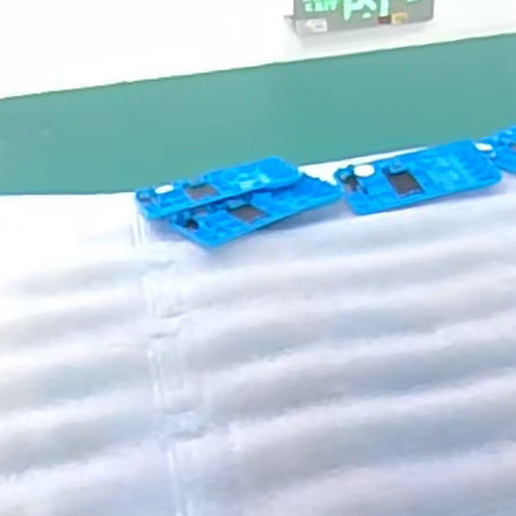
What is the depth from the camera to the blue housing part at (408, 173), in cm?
67.6
